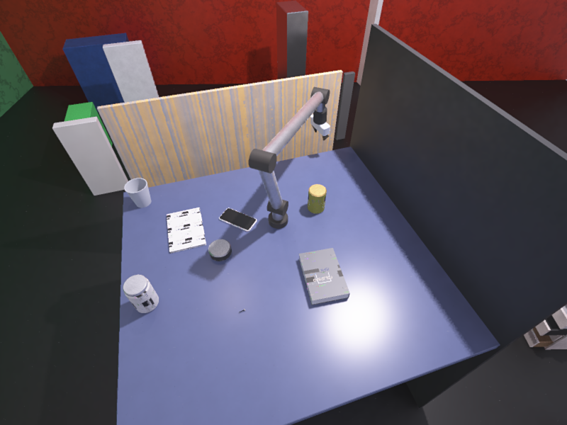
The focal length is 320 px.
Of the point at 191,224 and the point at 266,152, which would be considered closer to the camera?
the point at 266,152

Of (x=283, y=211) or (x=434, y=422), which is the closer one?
(x=283, y=211)

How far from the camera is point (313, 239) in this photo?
1.286 m

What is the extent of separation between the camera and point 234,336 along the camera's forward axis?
3.371 feet

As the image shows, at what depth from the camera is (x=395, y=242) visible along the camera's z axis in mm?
1275

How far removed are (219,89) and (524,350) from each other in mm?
2164

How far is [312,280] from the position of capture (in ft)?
3.689

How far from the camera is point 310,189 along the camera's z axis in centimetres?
132.2

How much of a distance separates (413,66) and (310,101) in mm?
393

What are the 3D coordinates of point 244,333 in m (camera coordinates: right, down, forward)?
(-0.126, 0.388, 1.035)

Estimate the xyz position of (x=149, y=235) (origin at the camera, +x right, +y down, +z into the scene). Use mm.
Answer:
(-541, 93, 1305)

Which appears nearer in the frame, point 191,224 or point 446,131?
point 446,131

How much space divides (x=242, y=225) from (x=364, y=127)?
0.738 m

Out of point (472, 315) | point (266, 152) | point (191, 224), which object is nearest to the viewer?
point (266, 152)

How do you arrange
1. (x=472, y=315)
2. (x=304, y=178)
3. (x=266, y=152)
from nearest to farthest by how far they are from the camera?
(x=266, y=152), (x=472, y=315), (x=304, y=178)

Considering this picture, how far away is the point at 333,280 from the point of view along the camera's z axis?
1.124 meters

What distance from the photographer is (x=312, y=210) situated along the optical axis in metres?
1.366

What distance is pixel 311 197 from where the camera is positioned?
131.6 cm

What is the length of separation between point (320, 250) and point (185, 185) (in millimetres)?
717

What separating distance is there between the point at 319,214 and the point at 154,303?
722 mm

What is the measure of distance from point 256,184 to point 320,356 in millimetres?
808

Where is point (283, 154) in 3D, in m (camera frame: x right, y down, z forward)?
(0.002, -0.343, 1.912)

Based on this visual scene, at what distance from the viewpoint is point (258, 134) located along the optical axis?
69.23 inches
